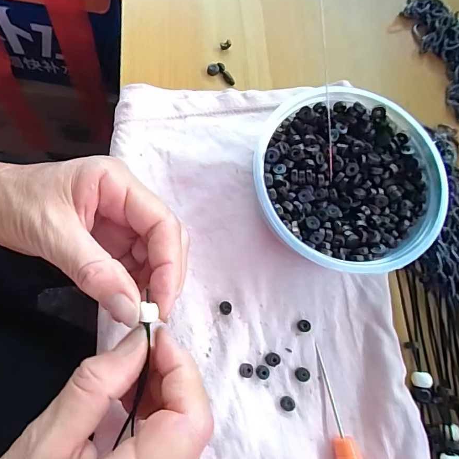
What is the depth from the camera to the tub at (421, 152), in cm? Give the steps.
Edges: (253, 179), (447, 179)
True size across the line of sight ≈ 12.2 cm
Size in pixels = 447 - 253 = 194 px
Focal length ≈ 360 px
Distance from the camera = focal length * true size / size in pixels = 360 * 12.2 / 194 = 22.6 cm
